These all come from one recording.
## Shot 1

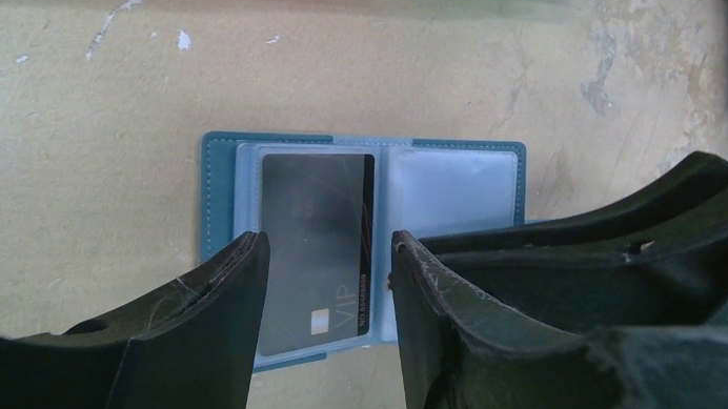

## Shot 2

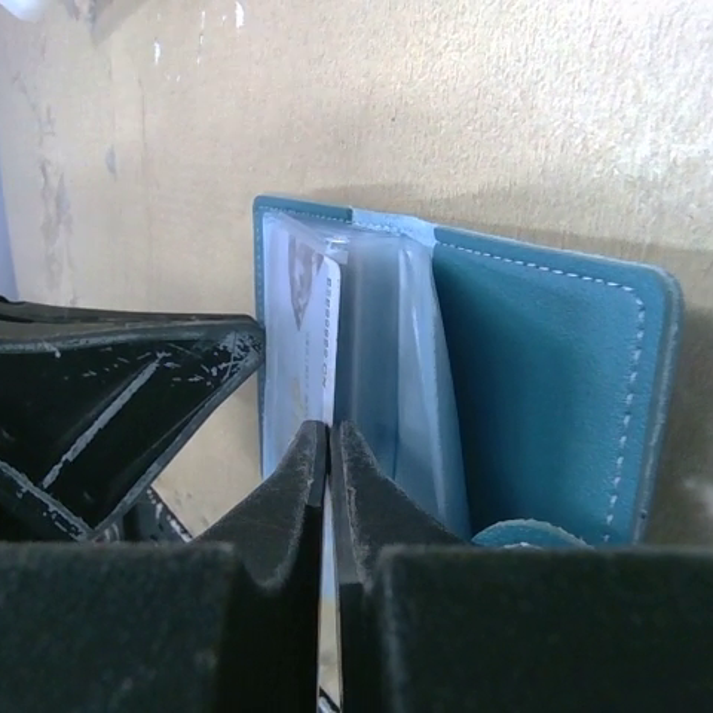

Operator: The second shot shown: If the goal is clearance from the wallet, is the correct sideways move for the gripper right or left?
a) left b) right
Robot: a)
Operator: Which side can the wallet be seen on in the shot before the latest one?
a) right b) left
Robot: b)
